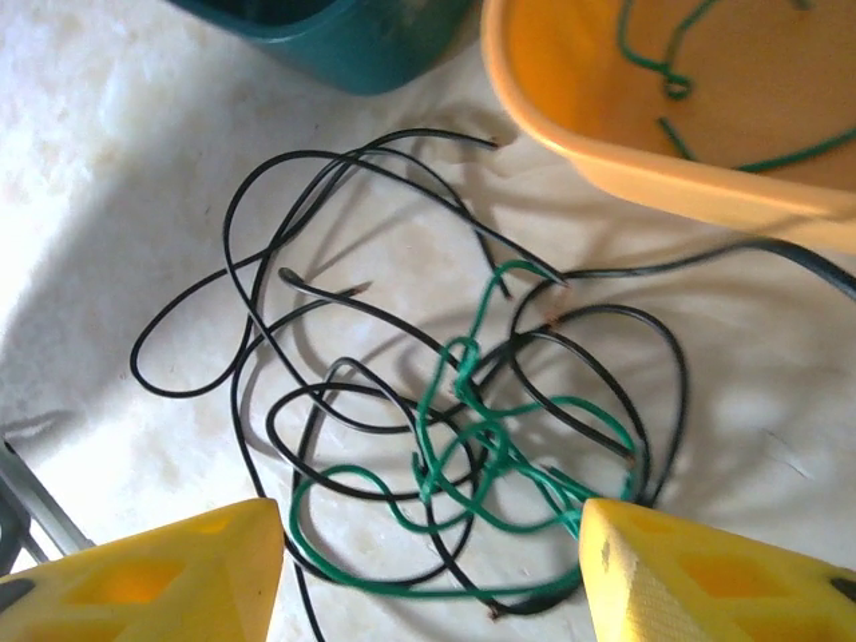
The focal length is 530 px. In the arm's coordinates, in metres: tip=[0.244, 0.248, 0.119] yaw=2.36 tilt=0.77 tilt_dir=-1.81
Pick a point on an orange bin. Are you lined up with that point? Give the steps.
Orange bin: pixel (771, 66)
Going straight down, the gripper lands at: (559, 478)
Offset right in the picture ≈ 0.078 m
Offset up in the picture ≈ 0.135 m
Picture right, in the arm's axes = (cos(yaw), sin(yaw)) = (cos(2.36), sin(2.36)) = (-0.710, 0.704)
Picture up, in the arm's axes = (-sin(yaw), cos(yaw)) = (-0.704, -0.710)
Move = offset right × picture right + offset up × picture up = 0.078 × (-0.710, 0.704) + 0.135 × (-0.704, -0.710) = (-0.150, -0.041) m
New position = tip + move = (0.244, 0.248) + (-0.150, -0.041) = (0.094, 0.207) m
Distance to move = √((-0.150)² + (-0.041)²) = 0.156 m
Lined up (within 0.02 m)? 0.156 ≥ 0.02, so no
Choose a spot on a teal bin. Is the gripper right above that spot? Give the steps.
Teal bin: pixel (364, 47)
Going straight down, the gripper lands at: (559, 478)
Offset right in the picture ≈ -0.057 m
Offset up in the picture ≈ 0.161 m
Picture right, in the arm's axes = (cos(yaw), sin(yaw)) = (cos(2.36), sin(2.36)) = (-0.710, 0.704)
Picture up, in the arm's axes = (-sin(yaw), cos(yaw)) = (-0.704, -0.710)
Move = offset right × picture right + offset up × picture up = -0.057 × (-0.710, 0.704) + 0.161 × (-0.704, -0.710) = (-0.073, -0.154) m
New position = tip + move = (0.244, 0.248) + (-0.073, -0.154) = (0.171, 0.094) m
Distance to move = √((-0.073)² + (-0.154)²) = 0.170 m
Lined up (within 0.02 m)? 0.170 ≥ 0.02, so no
